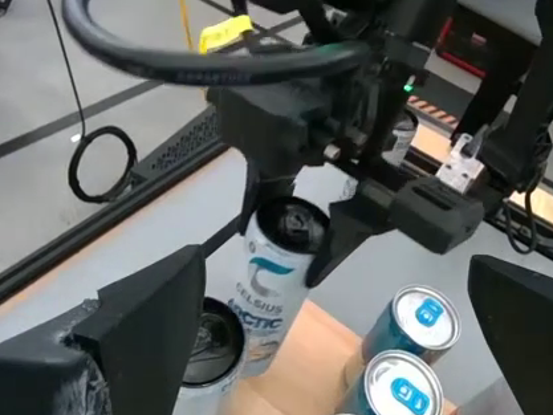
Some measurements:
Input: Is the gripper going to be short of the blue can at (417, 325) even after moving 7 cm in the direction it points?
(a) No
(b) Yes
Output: (b) Yes
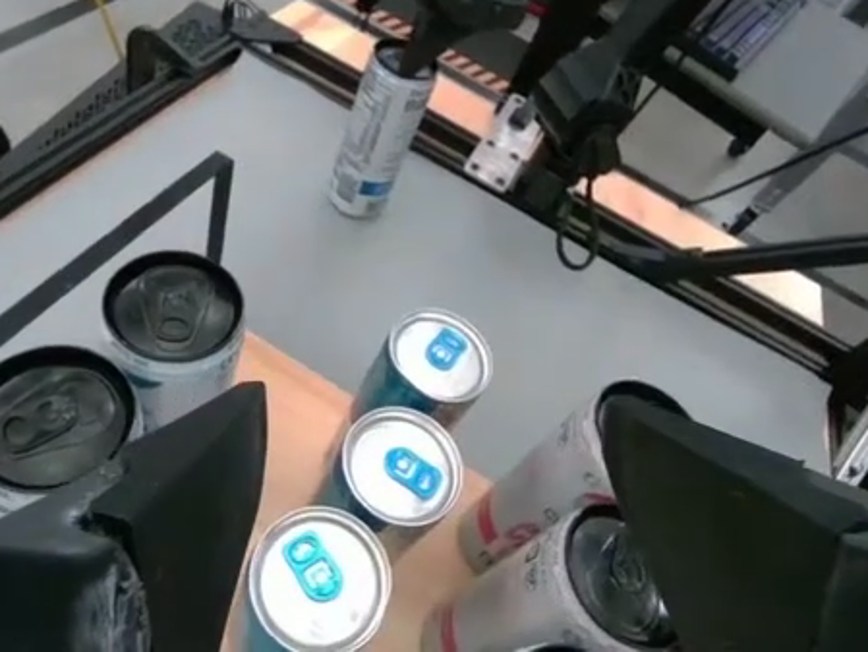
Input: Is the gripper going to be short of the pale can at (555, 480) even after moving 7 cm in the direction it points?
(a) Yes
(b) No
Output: (a) Yes
